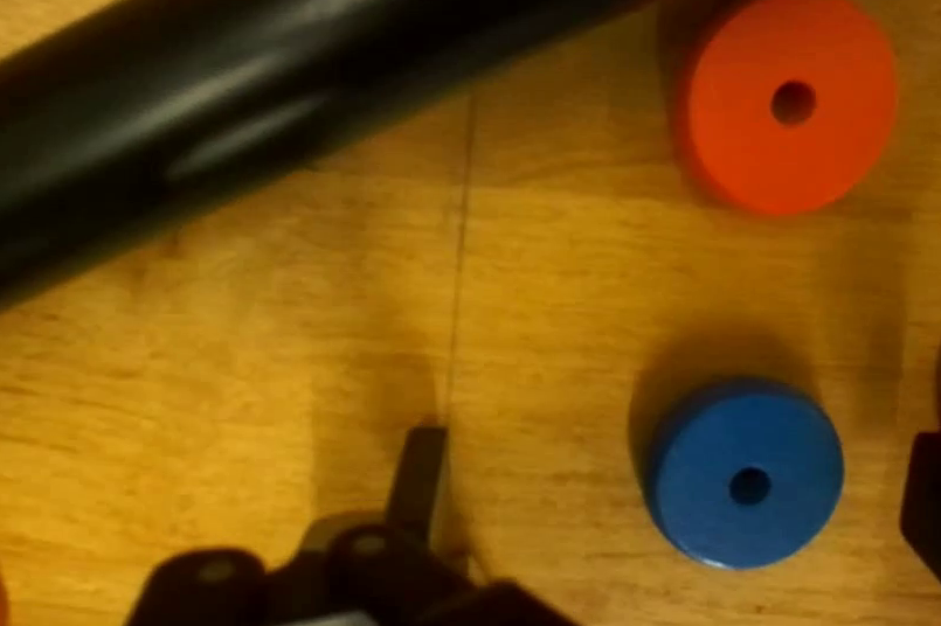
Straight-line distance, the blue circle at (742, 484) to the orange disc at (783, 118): 66 mm.
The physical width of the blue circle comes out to 36 mm.
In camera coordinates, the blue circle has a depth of 159 mm.
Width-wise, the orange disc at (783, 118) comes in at 35 mm.
